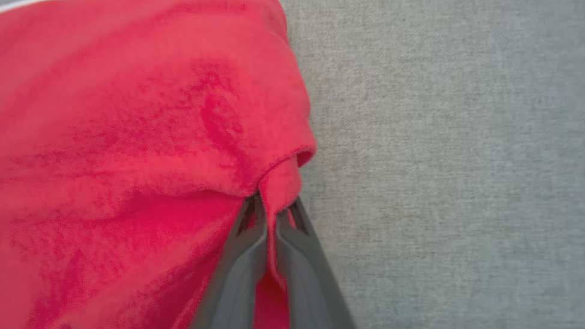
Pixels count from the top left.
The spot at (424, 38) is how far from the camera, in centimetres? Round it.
around 15 cm
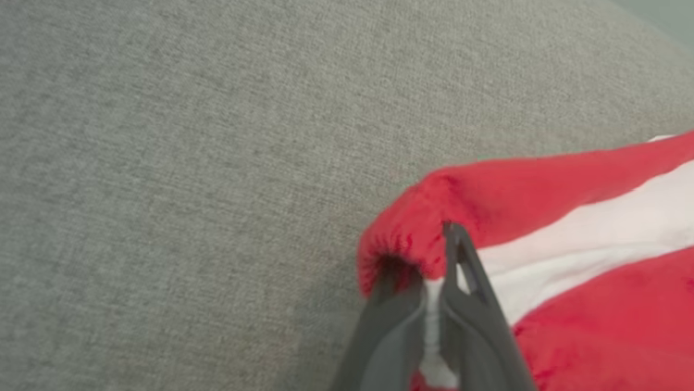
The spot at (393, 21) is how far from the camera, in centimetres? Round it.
around 18 cm
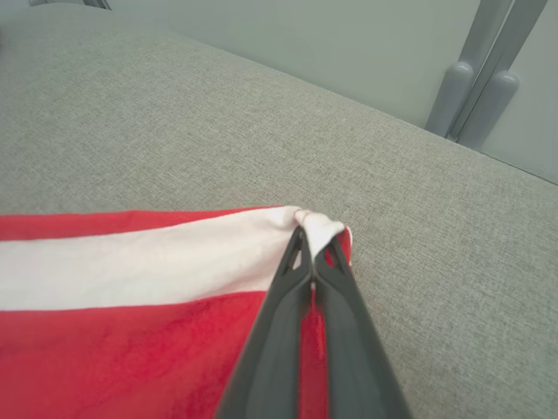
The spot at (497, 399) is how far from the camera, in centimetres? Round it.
around 10 cm
